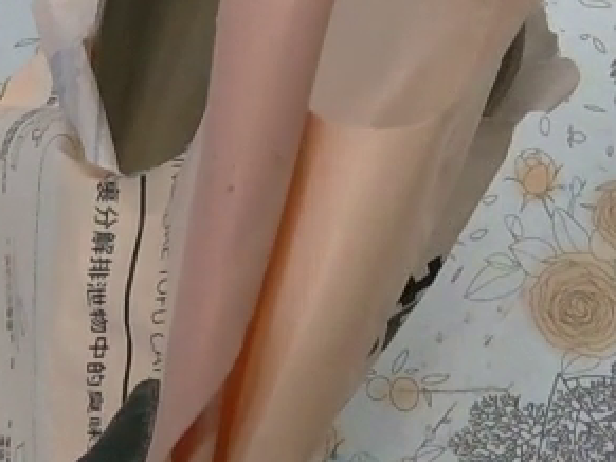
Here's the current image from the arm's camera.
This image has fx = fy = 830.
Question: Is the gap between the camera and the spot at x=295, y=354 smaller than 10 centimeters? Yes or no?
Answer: yes

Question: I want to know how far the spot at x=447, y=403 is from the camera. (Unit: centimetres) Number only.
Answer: 32.5

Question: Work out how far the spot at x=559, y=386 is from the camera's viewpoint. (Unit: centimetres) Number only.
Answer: 33.0

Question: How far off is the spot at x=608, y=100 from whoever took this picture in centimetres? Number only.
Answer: 36.7

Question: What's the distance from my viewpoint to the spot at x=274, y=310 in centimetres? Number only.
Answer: 7.0

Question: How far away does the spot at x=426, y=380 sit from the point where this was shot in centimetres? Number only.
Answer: 32.7

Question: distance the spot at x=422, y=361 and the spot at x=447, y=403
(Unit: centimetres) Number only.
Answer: 1.9

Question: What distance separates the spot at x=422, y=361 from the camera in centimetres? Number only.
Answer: 32.9

